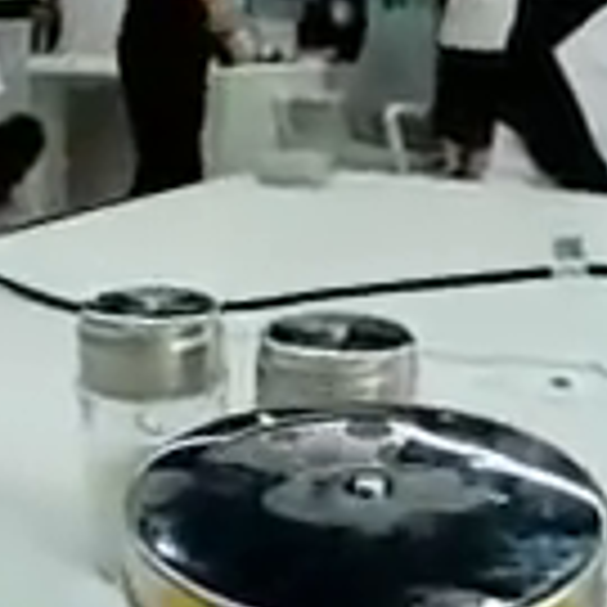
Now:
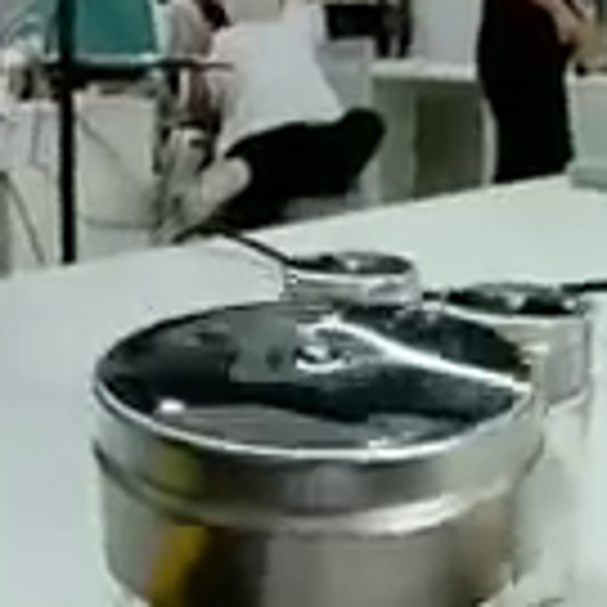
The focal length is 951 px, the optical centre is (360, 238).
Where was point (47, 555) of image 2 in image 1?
out of view
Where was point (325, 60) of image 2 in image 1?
out of view
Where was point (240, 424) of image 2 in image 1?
moved
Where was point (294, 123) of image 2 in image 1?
out of view
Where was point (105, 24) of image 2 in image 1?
out of view
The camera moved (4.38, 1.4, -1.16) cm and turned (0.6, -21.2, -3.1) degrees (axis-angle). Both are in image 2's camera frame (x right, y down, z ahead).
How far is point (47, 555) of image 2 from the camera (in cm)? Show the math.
Same point in image 1: out of view, so can't triangulate
Estimated depth ≈ 28.0 cm
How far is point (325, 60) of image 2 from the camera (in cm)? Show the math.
Same point in image 1: out of view, so can't triangulate
Estimated depth ≈ 281.7 cm
